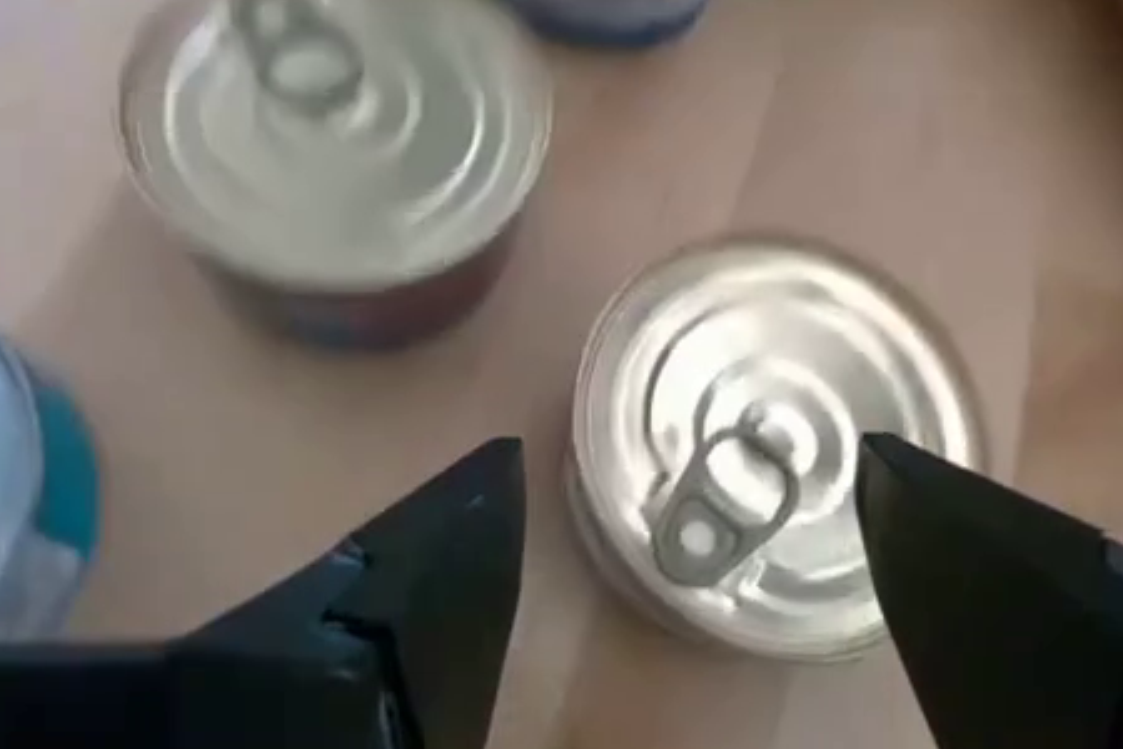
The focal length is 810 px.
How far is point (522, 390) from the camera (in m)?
0.20
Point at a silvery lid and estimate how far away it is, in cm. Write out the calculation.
Location: (335, 81)
Edges: (133, 51), (533, 184)
Size in the image = sqrt((533 - 133)**2 + (184 - 51)**2) = 422 px
True size ~ 8.4 cm
Depth = focal length * true size / size in the image = 810 * 8.4 / 422 = 16.1 cm
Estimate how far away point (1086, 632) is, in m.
0.06
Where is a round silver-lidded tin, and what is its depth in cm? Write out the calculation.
Location: (767, 353)
Edges: (659, 617), (862, 267)
Size in the image = sqrt((862 - 659)**2 + (617 - 267)**2) = 405 px
True size ~ 8.4 cm
Depth = focal length * true size / size in the image = 810 * 8.4 / 405 = 16.8 cm
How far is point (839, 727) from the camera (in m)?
0.18
